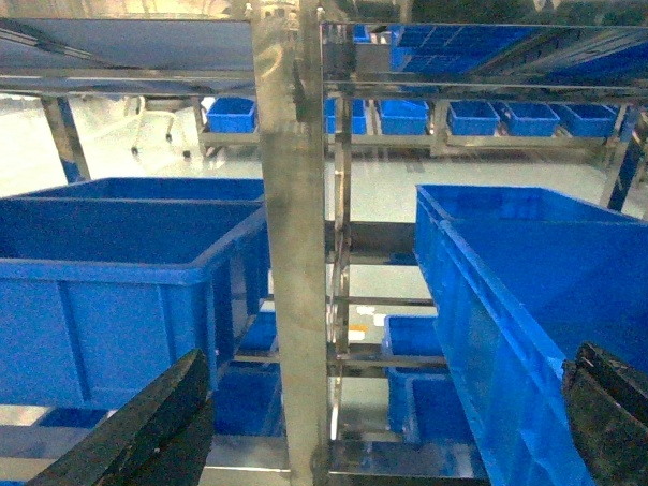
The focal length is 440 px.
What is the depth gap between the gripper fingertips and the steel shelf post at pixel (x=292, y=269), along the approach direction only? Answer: 0.179 m or so.
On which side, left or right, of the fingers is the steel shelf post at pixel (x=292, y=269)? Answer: Going by the photo, left.
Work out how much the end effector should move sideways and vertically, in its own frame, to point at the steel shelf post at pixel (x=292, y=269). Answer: It's 0.050 m to the left and 0.082 m down in the gripper's frame.
